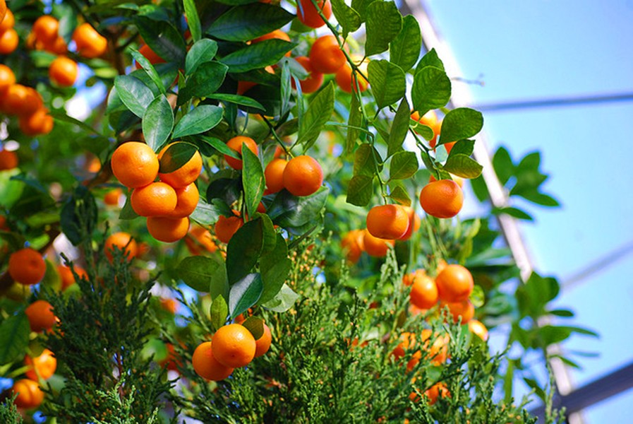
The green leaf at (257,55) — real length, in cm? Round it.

7 centimeters.

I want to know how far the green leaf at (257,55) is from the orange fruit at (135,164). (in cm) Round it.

20 centimeters.

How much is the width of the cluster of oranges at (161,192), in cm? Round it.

9 centimeters.

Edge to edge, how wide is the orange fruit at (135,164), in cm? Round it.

4 centimeters.

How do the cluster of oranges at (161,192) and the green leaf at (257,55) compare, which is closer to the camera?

The cluster of oranges.

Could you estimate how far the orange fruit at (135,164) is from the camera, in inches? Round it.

30 inches.

